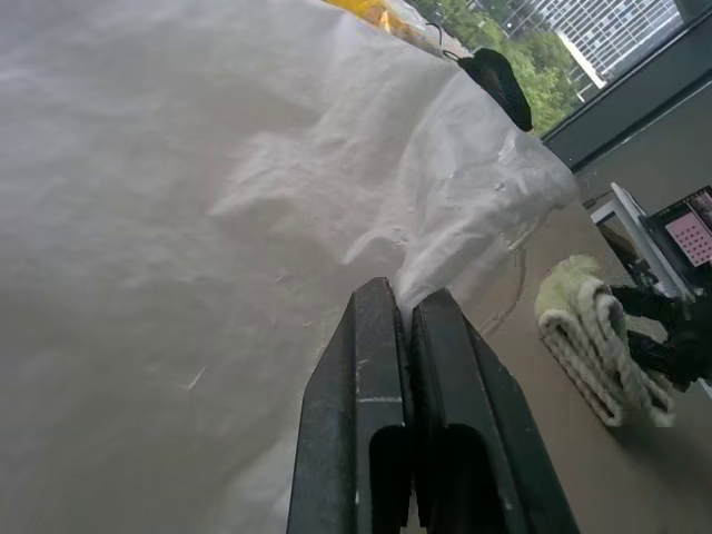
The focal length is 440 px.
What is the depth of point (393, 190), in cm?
13.7
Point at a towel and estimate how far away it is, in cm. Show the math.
Position in the image: (582, 317)
Opposite edges: (553, 270), (630, 410)
Apparent span = sqrt((630 - 553)**2 + (410 - 270)**2) = 160 px
True span ~ 13.1 cm
Distance = focal length * true span / apparent span = 440 * 13.1 / 160 = 36.0 cm
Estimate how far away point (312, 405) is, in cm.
6.4
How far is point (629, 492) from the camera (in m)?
0.296
